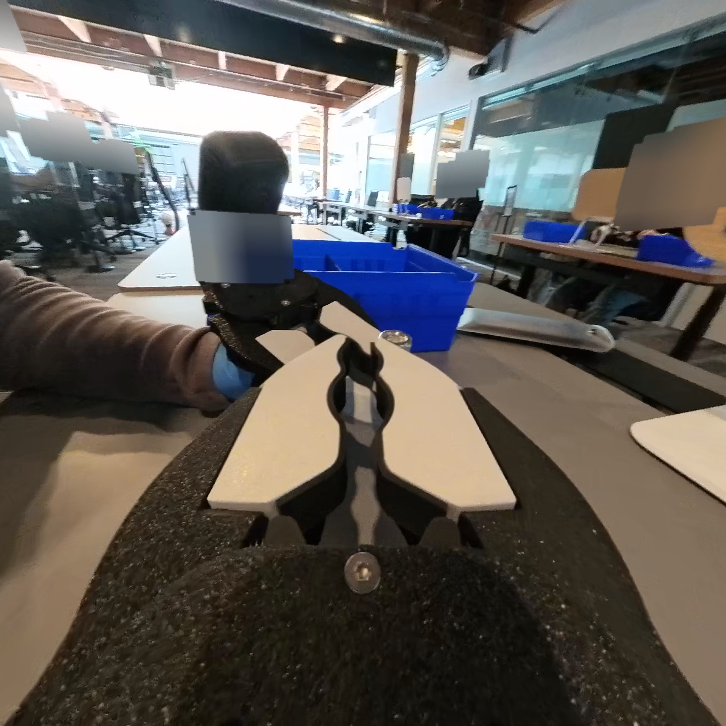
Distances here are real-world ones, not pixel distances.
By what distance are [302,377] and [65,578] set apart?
16.4 centimetres

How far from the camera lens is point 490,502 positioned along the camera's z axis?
63 mm

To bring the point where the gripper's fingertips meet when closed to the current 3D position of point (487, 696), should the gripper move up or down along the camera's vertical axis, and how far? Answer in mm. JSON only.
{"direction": "down", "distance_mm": 51}

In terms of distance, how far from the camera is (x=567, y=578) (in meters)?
0.05

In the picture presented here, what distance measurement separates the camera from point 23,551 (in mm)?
155

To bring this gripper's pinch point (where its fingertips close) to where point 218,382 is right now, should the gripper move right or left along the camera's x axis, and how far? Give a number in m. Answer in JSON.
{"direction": "left", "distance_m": 0.107}

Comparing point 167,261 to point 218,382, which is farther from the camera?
point 167,261

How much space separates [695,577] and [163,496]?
26.5 centimetres

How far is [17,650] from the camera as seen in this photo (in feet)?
0.41

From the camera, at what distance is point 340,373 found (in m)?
0.10

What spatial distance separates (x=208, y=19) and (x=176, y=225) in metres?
2.49

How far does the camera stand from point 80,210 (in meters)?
3.17

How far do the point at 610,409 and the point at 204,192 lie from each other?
39.1 cm

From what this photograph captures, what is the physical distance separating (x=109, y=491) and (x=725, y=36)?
4926 millimetres

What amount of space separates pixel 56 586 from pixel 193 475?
153 mm

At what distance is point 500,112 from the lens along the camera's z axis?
4.71 meters

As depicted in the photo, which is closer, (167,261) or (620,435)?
(620,435)

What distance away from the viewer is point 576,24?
3.50m

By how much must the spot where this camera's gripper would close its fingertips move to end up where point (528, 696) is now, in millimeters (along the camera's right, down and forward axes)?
(21, 51, -106)

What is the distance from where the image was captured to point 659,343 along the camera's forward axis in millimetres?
2637

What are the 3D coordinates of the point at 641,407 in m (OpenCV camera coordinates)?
(0.290, 0.046, 0.317)

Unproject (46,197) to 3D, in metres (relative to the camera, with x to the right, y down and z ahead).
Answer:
(-3.401, -1.777, 3.271)

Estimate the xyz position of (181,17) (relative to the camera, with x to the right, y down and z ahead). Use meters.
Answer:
(-2.158, -4.107, 3.618)

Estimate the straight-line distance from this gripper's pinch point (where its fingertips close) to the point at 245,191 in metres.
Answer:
0.10

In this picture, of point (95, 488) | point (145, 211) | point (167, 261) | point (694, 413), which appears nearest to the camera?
point (95, 488)

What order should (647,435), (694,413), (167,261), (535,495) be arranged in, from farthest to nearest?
1. (167,261)
2. (694,413)
3. (647,435)
4. (535,495)

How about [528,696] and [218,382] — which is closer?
[528,696]
